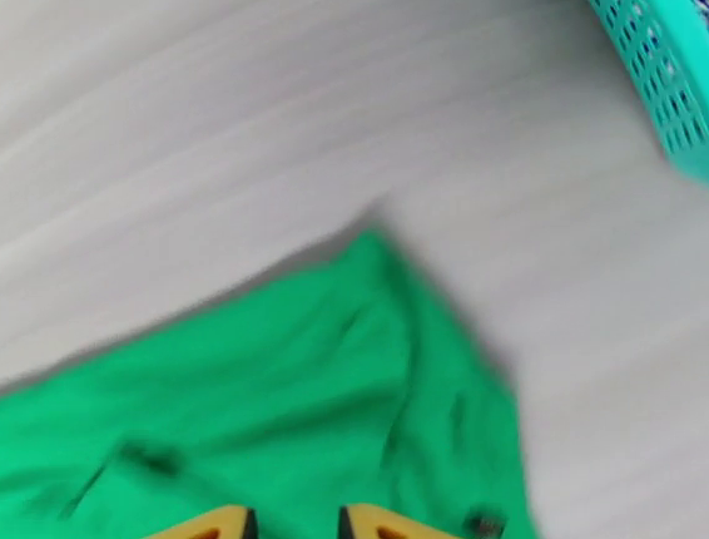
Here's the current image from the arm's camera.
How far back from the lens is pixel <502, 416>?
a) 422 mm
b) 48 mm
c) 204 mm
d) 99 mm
c)
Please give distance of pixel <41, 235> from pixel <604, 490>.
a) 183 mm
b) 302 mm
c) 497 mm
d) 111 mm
b)
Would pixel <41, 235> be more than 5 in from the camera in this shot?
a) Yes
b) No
a)
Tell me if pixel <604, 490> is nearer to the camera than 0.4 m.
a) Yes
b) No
a)
